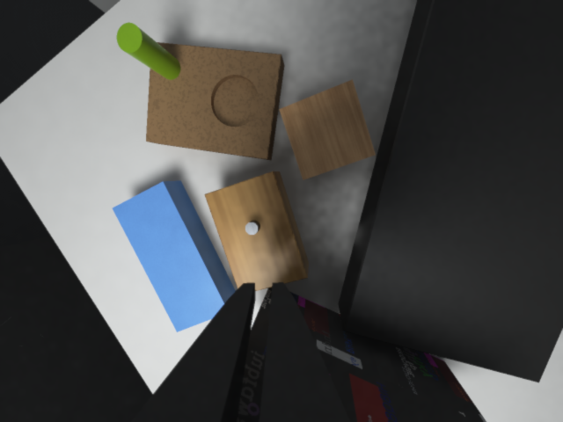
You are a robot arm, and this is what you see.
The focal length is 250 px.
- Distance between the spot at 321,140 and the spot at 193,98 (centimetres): 8
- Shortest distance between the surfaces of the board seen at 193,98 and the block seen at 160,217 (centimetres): 2
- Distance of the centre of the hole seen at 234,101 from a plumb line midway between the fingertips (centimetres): 10
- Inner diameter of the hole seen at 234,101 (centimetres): 3
